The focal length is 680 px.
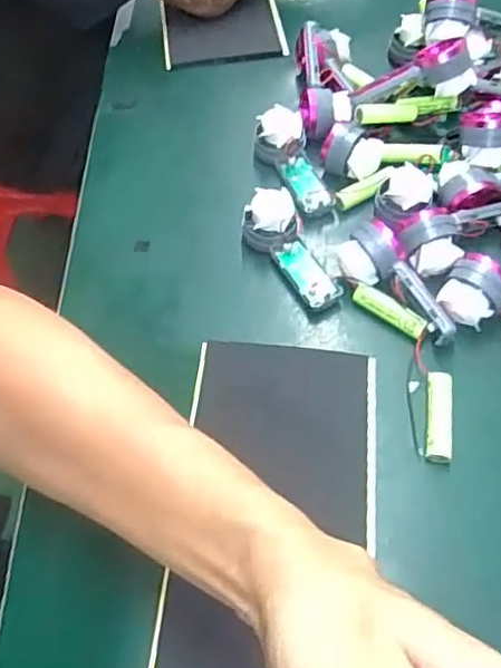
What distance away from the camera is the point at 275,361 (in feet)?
1.419

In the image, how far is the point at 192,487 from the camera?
0.307 meters

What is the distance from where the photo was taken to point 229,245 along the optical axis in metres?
0.481

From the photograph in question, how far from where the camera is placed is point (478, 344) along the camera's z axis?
43.3cm

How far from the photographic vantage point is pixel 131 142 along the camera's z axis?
55.3cm

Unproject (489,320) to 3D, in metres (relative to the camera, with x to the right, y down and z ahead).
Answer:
(0.152, -0.010, 0.431)

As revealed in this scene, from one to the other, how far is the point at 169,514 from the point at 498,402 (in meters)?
0.217

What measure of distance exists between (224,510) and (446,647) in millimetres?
97

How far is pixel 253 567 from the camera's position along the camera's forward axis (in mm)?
286

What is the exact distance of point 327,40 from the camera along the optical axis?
524 millimetres

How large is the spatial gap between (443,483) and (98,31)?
47.2 centimetres

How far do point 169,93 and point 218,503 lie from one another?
39.8 cm

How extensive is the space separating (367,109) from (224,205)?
5.08 inches

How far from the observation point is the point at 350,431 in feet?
1.385

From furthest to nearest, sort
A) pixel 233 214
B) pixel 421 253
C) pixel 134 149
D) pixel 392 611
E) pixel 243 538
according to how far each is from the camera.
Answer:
pixel 134 149 > pixel 233 214 > pixel 421 253 > pixel 243 538 > pixel 392 611

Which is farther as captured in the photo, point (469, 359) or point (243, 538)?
point (469, 359)

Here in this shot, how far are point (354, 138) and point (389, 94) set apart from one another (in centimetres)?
5.1

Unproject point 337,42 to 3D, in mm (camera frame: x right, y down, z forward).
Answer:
(73, -243, 536)

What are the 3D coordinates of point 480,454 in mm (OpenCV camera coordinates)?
(133, 67, 404)

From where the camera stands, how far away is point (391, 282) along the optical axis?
0.444 metres

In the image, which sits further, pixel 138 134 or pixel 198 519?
pixel 138 134

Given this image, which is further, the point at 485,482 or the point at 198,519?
the point at 485,482

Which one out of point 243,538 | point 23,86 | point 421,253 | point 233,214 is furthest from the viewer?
point 23,86
